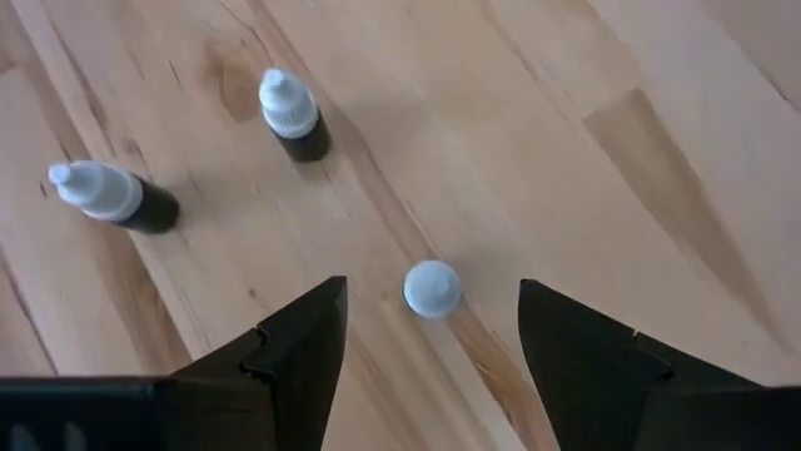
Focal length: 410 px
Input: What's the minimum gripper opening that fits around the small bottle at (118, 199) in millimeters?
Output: 17 mm
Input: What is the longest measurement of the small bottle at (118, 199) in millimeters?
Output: 43 mm
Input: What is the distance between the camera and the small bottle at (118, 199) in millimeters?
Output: 128 mm
